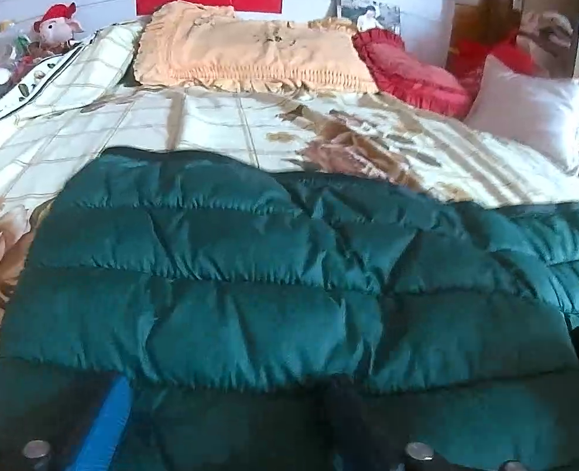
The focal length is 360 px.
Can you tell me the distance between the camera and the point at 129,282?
0.126 meters

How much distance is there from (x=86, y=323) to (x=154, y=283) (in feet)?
0.099

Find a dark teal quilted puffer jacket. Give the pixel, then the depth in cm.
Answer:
(288,310), 12.5 cm

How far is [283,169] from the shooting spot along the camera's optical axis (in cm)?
41.8

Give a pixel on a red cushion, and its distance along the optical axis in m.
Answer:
(405,68), 0.977 m

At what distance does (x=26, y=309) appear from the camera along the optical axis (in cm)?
11.5

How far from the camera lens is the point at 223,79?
88.9 centimetres

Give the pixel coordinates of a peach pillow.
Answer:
(253, 51)

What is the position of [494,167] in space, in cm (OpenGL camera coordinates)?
(36.0, 12.9, -55.1)

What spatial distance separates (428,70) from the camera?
0.992 metres

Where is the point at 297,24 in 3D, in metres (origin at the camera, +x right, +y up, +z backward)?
(0.060, 0.734, -1.101)

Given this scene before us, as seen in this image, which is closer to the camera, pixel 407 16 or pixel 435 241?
pixel 435 241

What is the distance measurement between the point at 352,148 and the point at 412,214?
0.322 meters

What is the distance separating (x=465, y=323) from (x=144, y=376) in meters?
0.122

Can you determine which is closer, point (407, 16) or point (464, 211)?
point (464, 211)

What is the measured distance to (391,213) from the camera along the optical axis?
0.590ft

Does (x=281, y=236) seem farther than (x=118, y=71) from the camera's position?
No

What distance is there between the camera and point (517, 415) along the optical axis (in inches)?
4.04

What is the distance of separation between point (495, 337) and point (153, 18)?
116.5 cm

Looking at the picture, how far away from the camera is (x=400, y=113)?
27.67 inches

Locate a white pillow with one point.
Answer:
[534, 109]
